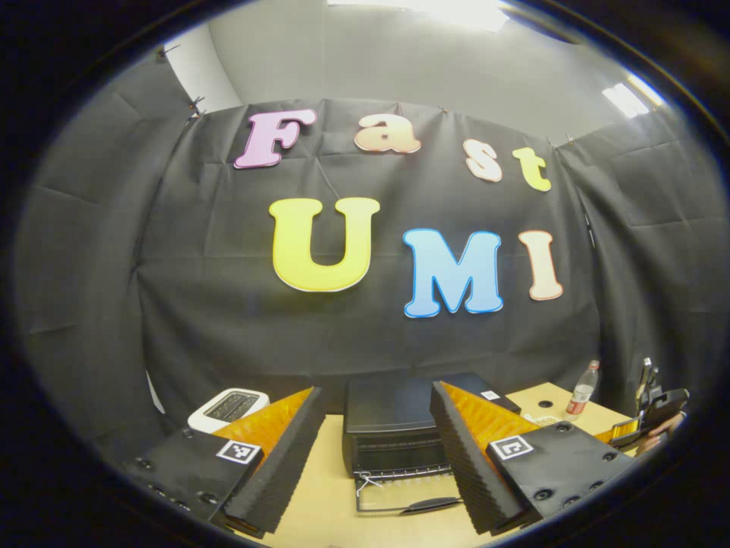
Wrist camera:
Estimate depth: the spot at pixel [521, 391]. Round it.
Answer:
66 cm
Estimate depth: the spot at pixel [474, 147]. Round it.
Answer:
82 cm
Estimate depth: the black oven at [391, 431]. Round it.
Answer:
33 cm
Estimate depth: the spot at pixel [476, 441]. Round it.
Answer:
7 cm
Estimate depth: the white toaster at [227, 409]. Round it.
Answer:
40 cm
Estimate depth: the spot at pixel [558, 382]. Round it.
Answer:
70 cm
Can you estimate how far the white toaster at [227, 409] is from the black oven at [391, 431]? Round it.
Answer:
37 cm
